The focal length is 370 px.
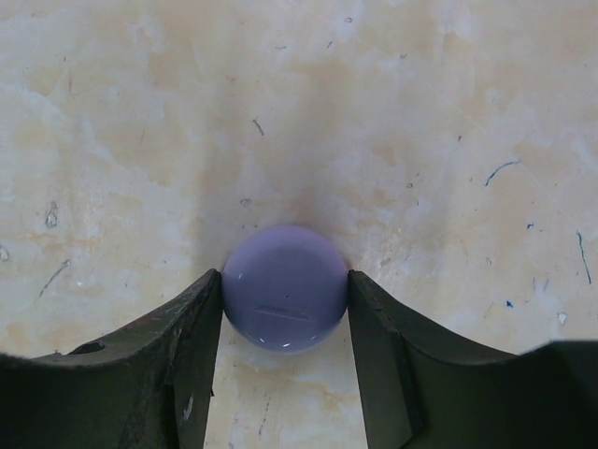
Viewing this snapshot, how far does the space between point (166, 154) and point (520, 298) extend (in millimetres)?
164

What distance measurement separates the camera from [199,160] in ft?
0.485

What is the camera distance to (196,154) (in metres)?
0.147

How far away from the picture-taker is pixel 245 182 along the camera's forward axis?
14.9cm

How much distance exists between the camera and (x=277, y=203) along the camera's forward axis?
0.151 m

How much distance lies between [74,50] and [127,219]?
69 mm

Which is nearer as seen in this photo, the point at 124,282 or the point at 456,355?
the point at 456,355

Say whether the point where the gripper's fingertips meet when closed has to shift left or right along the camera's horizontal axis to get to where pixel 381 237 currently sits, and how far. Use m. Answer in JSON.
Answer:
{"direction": "right", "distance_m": 0.039}

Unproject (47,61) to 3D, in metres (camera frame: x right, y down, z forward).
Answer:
(-0.098, -0.065, 0.141)

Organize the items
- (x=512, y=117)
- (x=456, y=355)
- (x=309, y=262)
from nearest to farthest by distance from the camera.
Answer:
(x=456, y=355), (x=309, y=262), (x=512, y=117)

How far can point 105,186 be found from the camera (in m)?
0.147

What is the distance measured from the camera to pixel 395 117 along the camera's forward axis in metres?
0.150

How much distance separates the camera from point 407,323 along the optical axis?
0.297 ft

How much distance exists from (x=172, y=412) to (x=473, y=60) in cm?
16.5

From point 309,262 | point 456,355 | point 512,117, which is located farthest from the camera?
point 512,117

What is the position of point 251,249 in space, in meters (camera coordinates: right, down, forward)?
(-0.017, 0.008, 0.133)

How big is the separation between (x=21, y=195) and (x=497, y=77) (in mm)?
201

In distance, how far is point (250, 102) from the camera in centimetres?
14.7

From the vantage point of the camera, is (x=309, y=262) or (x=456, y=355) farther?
(x=309, y=262)

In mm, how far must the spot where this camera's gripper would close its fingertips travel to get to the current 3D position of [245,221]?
29

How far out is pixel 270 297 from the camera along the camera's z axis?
5.16 inches

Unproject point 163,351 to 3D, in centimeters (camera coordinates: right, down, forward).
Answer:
(-2.9, 2.6, 7.8)

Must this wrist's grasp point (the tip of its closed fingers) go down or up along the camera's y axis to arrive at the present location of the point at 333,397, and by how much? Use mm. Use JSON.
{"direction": "down", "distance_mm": 54}

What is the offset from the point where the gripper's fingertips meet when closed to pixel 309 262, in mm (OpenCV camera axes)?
(8, -8, -16)

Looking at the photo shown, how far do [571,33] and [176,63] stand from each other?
16.3 cm

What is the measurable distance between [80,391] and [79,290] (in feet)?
0.391

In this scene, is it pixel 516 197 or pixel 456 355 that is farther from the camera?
pixel 516 197
